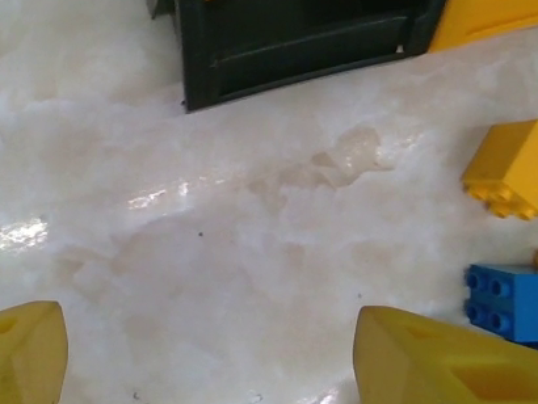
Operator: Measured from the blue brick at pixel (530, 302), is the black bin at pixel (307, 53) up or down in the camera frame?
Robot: up
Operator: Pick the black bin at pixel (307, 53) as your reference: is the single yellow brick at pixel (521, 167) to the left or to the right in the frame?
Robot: right
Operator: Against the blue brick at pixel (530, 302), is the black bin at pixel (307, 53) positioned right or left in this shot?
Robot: left
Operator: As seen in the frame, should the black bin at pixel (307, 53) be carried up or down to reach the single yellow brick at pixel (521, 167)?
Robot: down
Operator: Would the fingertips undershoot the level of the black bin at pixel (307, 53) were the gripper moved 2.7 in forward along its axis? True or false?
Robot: true
